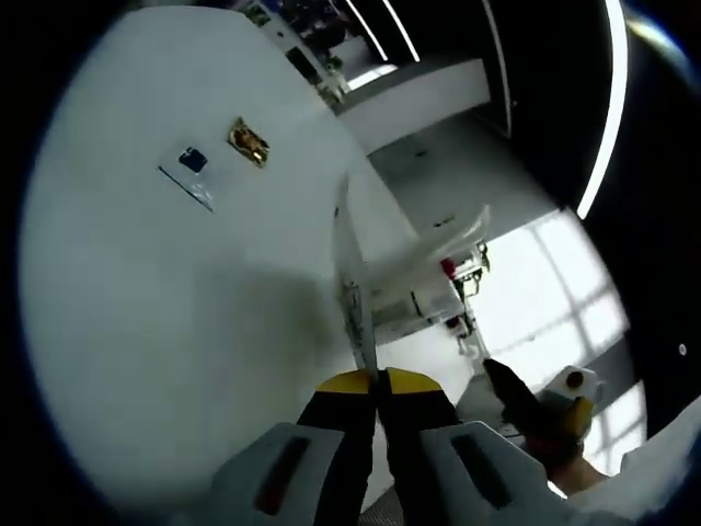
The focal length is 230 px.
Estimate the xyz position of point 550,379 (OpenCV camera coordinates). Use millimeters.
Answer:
(1836, 1129, 1662)

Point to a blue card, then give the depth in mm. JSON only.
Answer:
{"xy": [193, 160], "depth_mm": 128}

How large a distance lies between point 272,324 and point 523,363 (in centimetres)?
252.4

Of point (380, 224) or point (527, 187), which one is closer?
point (380, 224)

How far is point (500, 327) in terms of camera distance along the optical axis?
2.090 metres

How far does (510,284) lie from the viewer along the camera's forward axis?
2.162 m

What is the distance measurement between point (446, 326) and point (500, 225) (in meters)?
1.869

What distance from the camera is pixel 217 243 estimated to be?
13.4cm

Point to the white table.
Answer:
(142, 307)

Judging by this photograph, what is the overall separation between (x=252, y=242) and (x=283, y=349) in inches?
3.44

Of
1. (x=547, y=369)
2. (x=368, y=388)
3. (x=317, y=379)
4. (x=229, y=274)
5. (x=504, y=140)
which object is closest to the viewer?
(x=368, y=388)

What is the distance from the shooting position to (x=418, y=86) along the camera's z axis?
1964 millimetres

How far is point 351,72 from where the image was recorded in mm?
3604

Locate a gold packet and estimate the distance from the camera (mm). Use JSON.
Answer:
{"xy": [249, 143], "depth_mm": 210}

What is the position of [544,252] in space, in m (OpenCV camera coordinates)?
(1.932, -0.197, 2.070)

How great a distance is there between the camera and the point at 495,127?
2.679 meters

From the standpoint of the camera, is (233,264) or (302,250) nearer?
(233,264)

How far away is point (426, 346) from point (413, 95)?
8.840 feet

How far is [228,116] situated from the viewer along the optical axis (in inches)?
7.27

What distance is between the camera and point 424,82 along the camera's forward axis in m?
1.928
